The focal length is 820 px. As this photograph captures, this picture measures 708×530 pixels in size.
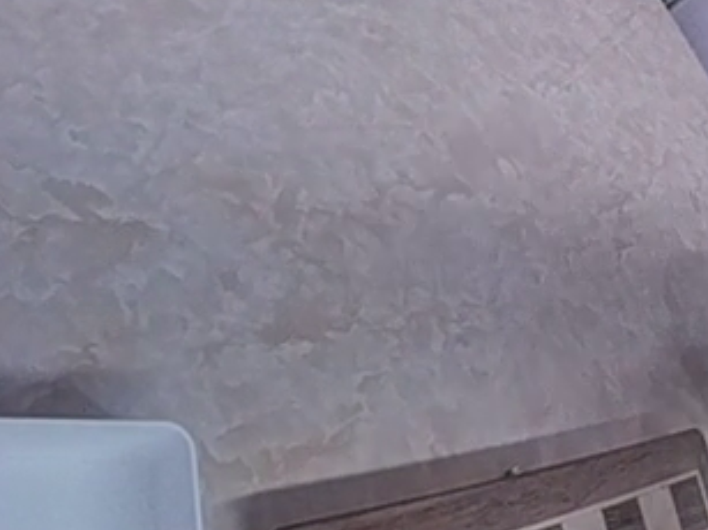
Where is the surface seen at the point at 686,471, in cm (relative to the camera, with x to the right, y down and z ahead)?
(18.5, 10.7, 41.5)

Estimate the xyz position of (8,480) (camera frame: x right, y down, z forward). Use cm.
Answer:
(-11.6, 7.1, 25.0)

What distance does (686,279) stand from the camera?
54.9cm

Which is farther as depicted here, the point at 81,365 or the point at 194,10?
the point at 194,10

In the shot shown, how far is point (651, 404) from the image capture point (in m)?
0.463

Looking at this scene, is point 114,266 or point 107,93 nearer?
point 114,266

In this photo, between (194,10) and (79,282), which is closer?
(79,282)

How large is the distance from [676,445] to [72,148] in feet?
1.127

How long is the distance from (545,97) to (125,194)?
32.7 cm

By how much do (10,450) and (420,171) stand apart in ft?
0.874

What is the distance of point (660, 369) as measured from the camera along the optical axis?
0.483 metres

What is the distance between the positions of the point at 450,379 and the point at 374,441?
0.058 m

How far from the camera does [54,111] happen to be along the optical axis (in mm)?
332

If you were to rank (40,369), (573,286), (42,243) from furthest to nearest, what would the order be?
1. (573,286)
2. (42,243)
3. (40,369)

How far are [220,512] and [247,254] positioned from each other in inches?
4.51

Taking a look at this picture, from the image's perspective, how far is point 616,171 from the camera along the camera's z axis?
0.559m

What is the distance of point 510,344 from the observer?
415 millimetres

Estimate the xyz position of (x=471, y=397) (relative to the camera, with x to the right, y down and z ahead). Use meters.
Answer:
(0.057, 0.062, 0.384)

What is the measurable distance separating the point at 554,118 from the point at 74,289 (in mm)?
362

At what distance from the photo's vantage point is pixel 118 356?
29.7 cm

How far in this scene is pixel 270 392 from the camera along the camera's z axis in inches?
12.79

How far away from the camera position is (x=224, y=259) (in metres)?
0.343

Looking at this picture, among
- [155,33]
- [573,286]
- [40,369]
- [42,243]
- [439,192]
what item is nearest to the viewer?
[40,369]
